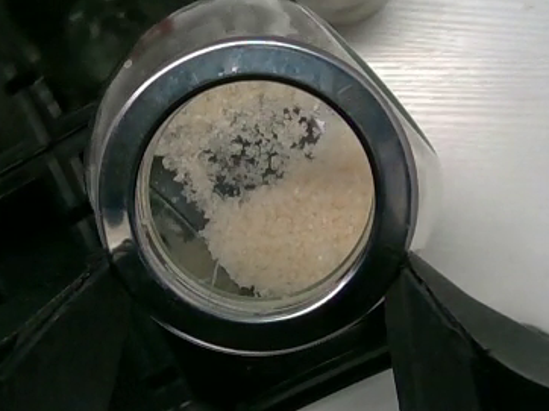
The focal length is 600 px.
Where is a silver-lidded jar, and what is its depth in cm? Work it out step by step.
Location: (261, 178)
Endpoints: (137, 46), (362, 316)
Span in pixels = sqrt((362 - 137)^2 + (316 - 46)^2) = 351 px
Real span: about 7.6 cm
Depth = focal length * real span / span in pixels = 600 * 7.6 / 351 = 13.0 cm
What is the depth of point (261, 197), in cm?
12.3
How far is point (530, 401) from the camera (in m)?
0.060
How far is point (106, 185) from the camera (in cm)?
12.2
